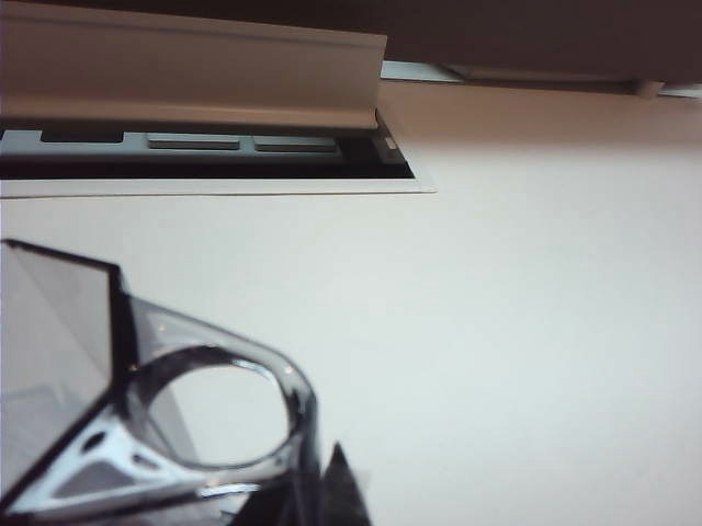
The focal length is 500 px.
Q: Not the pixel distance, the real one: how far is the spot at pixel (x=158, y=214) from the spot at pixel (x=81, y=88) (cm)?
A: Looks like 13.3 cm.
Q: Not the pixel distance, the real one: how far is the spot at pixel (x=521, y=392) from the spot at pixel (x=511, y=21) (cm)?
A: Looks like 32.4 cm.
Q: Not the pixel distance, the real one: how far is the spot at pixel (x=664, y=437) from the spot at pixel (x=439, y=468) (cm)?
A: Looks like 11.3 cm.
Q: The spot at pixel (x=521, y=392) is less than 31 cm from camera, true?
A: Yes
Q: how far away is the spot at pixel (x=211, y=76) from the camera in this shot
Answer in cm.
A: Close to 34.8 cm.
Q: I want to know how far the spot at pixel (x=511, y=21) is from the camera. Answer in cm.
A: 41.6 cm.
